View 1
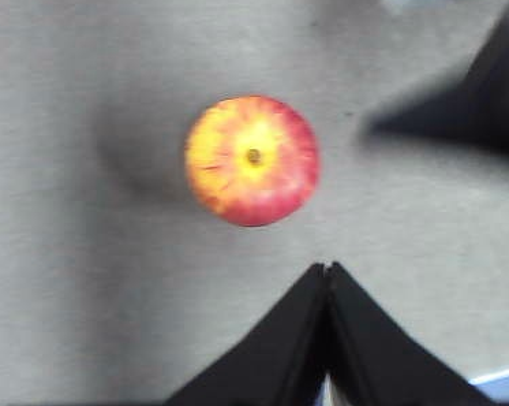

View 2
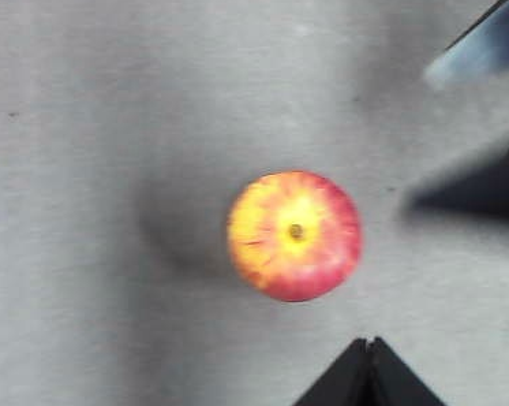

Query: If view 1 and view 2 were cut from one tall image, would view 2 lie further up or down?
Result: up
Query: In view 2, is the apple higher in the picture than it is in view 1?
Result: no
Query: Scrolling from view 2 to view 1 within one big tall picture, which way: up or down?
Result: down
